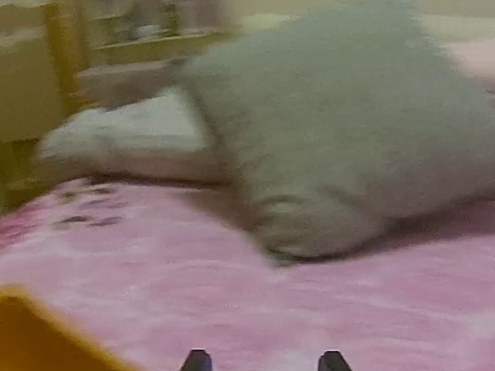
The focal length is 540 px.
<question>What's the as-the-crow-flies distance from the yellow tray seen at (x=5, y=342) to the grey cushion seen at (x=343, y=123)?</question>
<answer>48.4 cm</answer>
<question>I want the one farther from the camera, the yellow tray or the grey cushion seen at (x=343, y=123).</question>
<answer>The grey cushion</answer>
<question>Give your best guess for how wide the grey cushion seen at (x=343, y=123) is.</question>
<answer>35.6 cm</answer>
